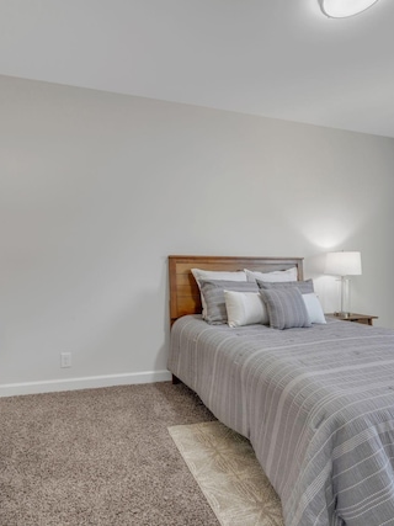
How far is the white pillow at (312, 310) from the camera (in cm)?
259.9
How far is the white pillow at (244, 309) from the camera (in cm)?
248.4
